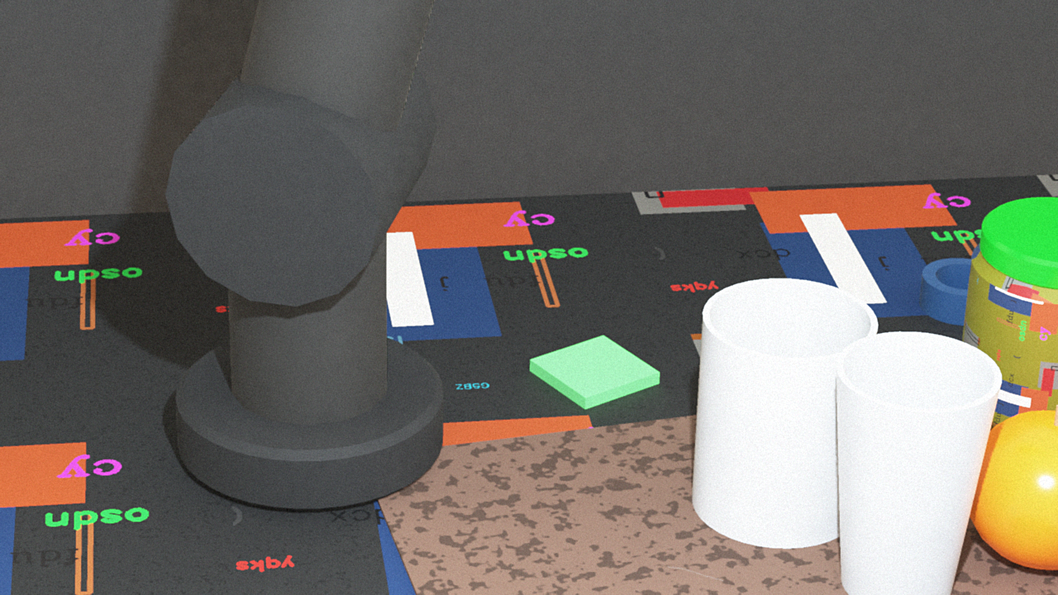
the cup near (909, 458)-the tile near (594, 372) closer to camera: the cup
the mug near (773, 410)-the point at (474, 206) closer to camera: the mug near (773, 410)
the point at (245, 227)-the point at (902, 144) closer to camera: the point at (245, 227)
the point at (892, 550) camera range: 1.18 m
